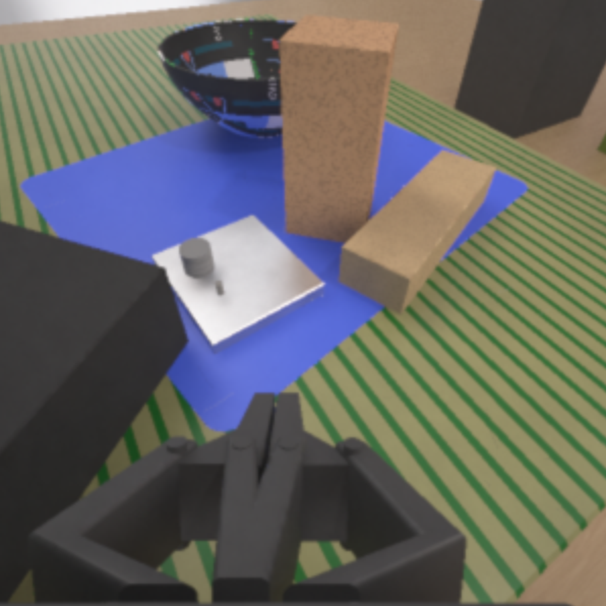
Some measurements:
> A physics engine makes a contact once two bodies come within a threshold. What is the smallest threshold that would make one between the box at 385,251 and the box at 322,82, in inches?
0.2
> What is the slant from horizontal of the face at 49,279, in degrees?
0
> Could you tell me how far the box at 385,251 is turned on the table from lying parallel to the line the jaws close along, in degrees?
55
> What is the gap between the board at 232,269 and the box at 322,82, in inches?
0.5
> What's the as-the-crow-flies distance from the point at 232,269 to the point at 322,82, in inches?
4.4
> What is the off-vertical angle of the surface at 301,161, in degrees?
0
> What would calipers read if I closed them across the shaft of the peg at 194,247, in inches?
0.7
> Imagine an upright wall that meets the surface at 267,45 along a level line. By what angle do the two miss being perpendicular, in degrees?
65
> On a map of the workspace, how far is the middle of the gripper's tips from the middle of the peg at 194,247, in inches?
4.9
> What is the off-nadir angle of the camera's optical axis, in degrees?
41
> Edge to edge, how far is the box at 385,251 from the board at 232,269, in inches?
0.5
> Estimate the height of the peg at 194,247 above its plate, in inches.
0.6
